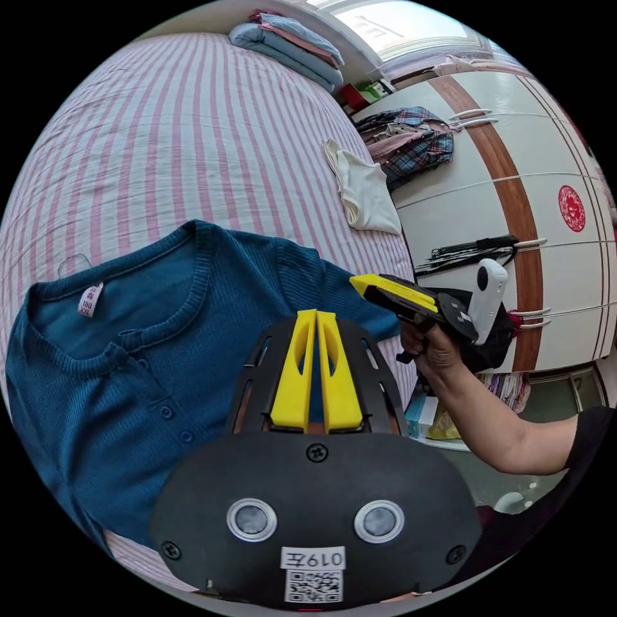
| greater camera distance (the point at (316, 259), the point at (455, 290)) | the point at (455, 290) |
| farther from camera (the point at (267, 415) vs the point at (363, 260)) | the point at (363, 260) |
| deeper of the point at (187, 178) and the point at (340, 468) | the point at (187, 178) |
